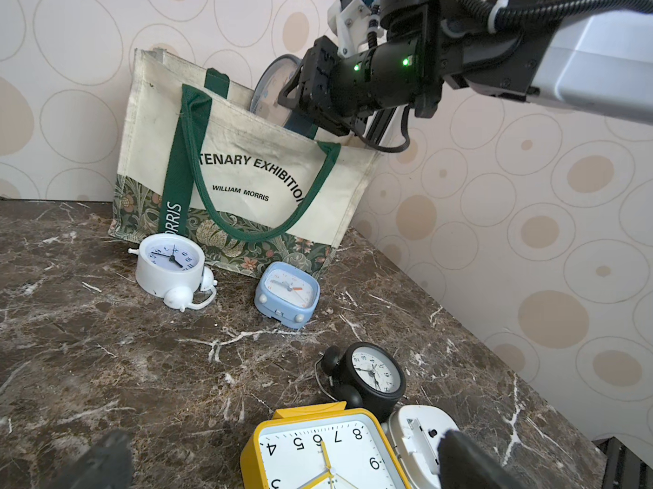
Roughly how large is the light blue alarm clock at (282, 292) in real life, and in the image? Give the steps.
Physical size ≈ 8.9 cm
Edges: (259, 281), (314, 308)
Apparent size = √((314 − 259)² + (308 − 281)²) = 61 px
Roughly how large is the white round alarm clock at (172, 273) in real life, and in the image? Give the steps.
Physical size ≈ 11.2 cm
Edges: (155, 234), (188, 308)
Apparent size = √((188 − 155)² + (308 − 234)²) = 81 px
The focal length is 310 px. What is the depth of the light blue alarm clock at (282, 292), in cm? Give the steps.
Distance from the camera = focal length × physical size / apparent size = 310 × 8.9 / 61 = 45.2 cm
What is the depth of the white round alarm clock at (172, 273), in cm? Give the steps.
Distance from the camera = focal length × physical size / apparent size = 310 × 11.2 / 81 = 42.9 cm
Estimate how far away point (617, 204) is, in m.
0.516
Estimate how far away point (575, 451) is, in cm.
47.7
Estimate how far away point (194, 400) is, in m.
0.326
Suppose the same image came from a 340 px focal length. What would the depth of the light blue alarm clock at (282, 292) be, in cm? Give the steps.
Distance from the camera = focal length × physical size / apparent size = 340 × 8.9 / 61 = 49.6 cm
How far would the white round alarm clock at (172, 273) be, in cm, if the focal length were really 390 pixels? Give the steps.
Distance from the camera = focal length × physical size / apparent size = 390 × 11.2 / 81 = 53.9 cm
